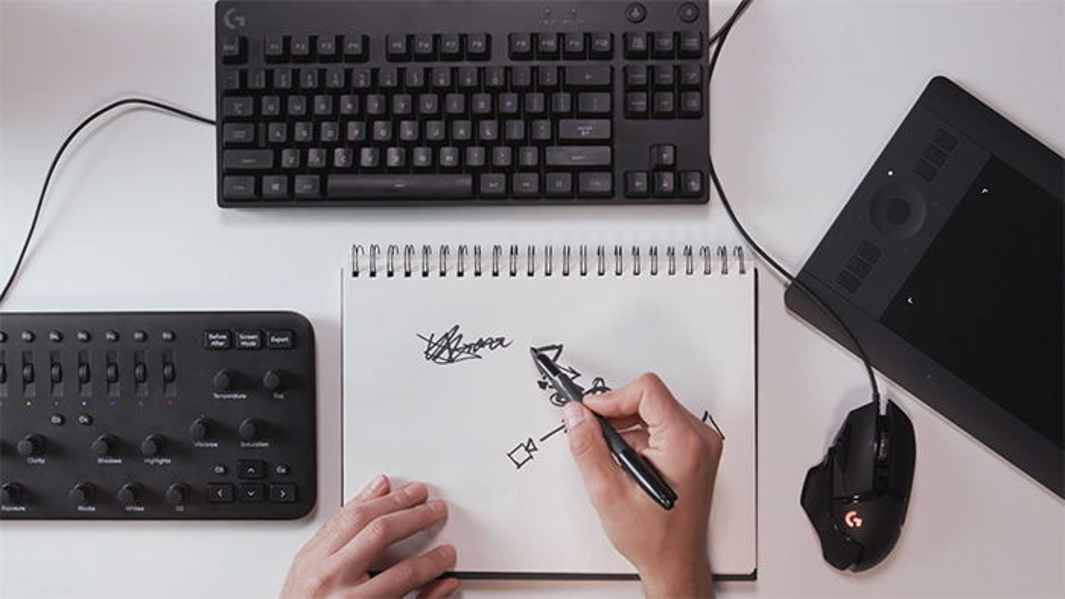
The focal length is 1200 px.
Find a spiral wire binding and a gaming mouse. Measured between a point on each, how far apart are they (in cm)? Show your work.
Spiral wire binding: at (546, 262), depth ≈ 89.6 cm
Gaming mouse: at (861, 487), depth ≈ 85.6 cm
Difference in the image plane ≈ 27.6 cm
Depth difference = 89.6 − 85.6 = 4.0 cm
Total distance = √(difference in the image plane² + depth difference²) = √(27.6² + 4.0²) = 27.9 cm
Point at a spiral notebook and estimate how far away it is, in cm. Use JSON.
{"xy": [510, 418], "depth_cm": 88.9}
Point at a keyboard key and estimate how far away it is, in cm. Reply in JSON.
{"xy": [400, 186], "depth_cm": 88.2}
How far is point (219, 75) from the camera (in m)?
0.893
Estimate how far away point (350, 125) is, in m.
0.885
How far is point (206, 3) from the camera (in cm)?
91.8
